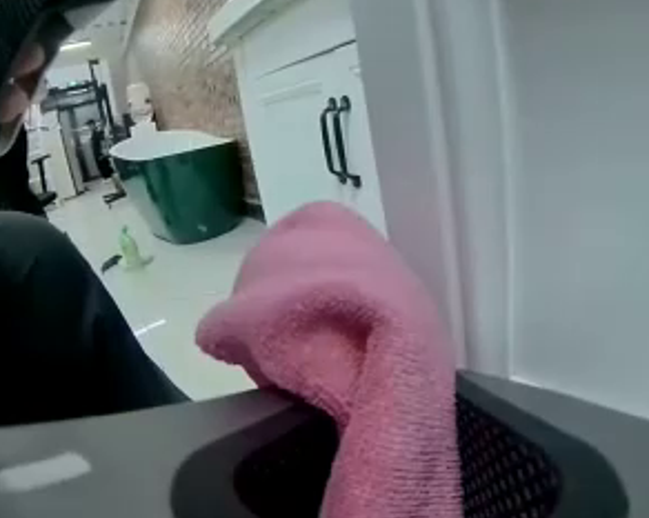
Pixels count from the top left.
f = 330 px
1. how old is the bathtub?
can't tell from a photo
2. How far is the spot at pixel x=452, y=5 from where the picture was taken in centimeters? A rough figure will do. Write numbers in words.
Six centimetres
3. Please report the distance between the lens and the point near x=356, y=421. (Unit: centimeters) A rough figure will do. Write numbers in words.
Nine centimetres
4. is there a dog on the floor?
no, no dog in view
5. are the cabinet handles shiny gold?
no, they're black
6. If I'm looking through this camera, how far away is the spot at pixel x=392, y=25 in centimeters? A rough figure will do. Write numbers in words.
Eight centimetres
